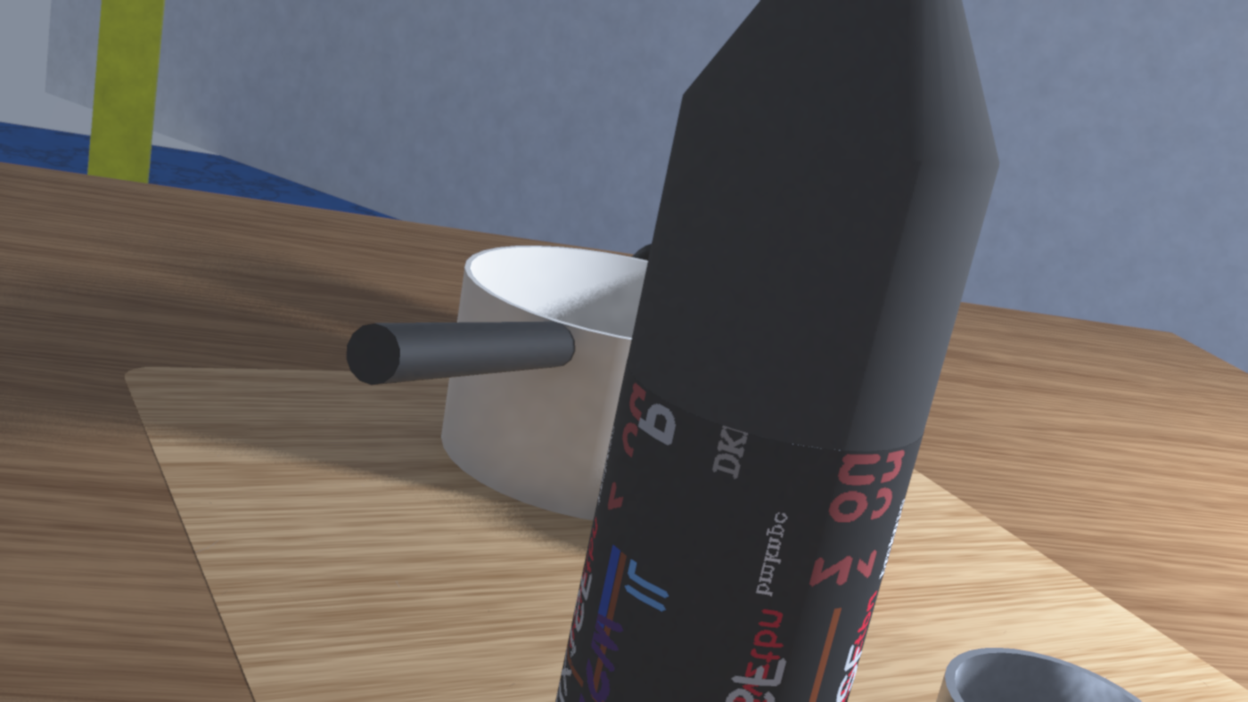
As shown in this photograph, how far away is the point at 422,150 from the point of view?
4.356m

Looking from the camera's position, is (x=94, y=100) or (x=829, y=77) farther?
(x=94, y=100)

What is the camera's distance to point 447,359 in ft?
1.634

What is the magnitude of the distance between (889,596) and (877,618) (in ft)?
0.091

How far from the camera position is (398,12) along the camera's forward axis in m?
4.322

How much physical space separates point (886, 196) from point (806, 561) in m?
0.101

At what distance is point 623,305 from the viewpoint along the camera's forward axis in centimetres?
78.5

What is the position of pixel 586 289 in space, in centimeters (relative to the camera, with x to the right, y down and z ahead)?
(-2.2, -3.6, 78.0)

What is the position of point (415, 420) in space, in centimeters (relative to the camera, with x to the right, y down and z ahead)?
(-11.4, 3.8, 72.8)

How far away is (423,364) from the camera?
482 millimetres

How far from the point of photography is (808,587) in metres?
0.359

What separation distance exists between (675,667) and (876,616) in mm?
267

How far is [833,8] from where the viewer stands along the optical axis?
1.085ft

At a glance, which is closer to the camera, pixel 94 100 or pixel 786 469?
pixel 786 469

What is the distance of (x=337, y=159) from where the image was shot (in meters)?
4.559

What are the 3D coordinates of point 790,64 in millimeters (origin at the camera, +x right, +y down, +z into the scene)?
(41, -71, 330)

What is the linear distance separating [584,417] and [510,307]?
0.063m

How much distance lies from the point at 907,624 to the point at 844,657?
0.243 m

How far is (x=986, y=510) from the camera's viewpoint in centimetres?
77.0

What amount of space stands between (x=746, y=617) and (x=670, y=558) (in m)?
0.026
